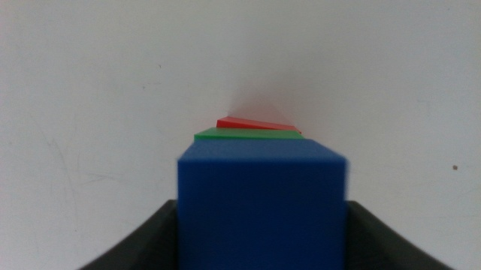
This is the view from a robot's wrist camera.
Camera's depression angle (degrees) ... 87
